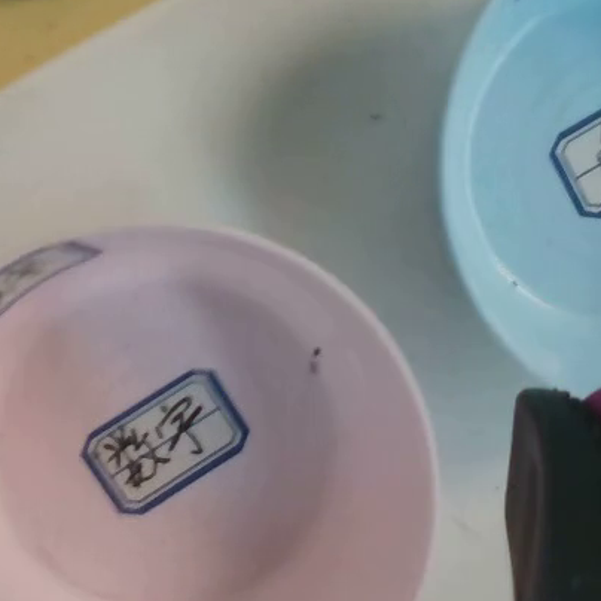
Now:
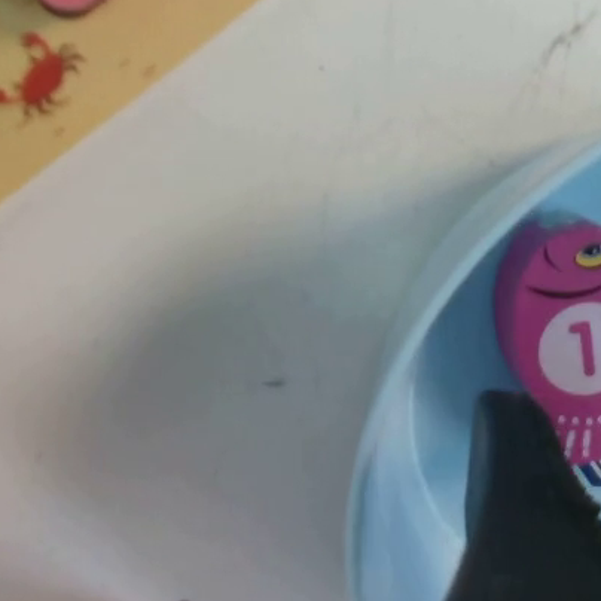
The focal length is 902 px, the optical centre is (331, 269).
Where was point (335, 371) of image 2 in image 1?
[414, 114]
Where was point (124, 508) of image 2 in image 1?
[262, 196]
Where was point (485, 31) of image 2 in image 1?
out of view
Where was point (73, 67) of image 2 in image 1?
out of view
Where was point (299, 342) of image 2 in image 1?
[392, 90]
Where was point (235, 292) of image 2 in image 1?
[355, 49]
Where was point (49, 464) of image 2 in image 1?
[217, 157]
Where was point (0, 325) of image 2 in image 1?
[200, 52]
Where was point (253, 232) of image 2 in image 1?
[371, 9]
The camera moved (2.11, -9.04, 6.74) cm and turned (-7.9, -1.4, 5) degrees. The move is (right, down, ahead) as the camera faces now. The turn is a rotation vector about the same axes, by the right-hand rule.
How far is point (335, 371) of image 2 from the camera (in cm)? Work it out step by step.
Match in image 1: (414, 114)
Lens distortion: small
Corrected for the turn = (414, 114) rotated by (7.9, 1.4, -5) degrees = (420, -26)
Disparity in y = -26 - 371 = -397 px
Pixels from centre = -26 - 269 = -295 px
Depth = (focal length * move down - pixels from centre * move ahead) / disparity = (902 * (-9.04) - (-295) * 6.74) / (-397) = (-8154.08 - (-1988.3)) / (-397) = -6165.78 / (-397) = 15.5 cm
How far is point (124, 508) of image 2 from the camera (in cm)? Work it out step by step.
Match in image 1: (262, 196)
Lens distortion: small
Corrected for the turn = (262, 196) rotated by (7.9, 1.4, -5) degrees = (271, 74)
Disparity in y = 74 - 508 = -434 px
Pixels from centre = 74 - 269 = -195 px
Depth = (focal length * move down - pixels from centre * move ahead) / disparity = (902 * (-9.04) - (-195) * 6.74) / (-434) = (-8154.08 - (-1314.3)) / (-434) = -6839.78 / (-434) = 15.8 cm
